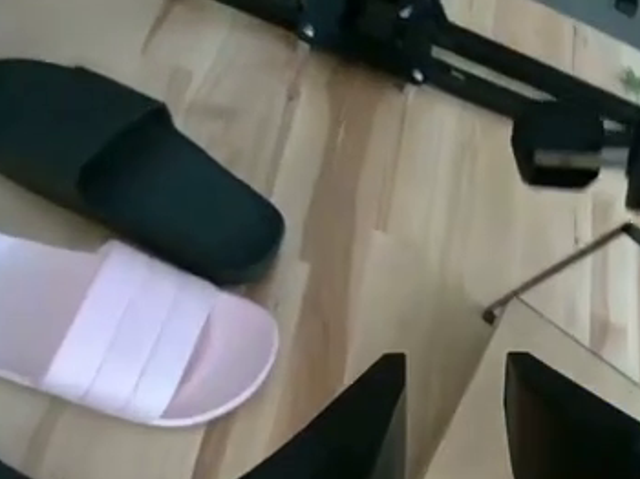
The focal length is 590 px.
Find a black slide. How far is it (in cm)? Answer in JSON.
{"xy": [64, 130], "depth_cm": 37.8}
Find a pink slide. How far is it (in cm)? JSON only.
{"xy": [94, 326], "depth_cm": 34.0}
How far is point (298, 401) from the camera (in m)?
0.431
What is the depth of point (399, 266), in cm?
50.3
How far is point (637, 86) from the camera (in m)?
0.704
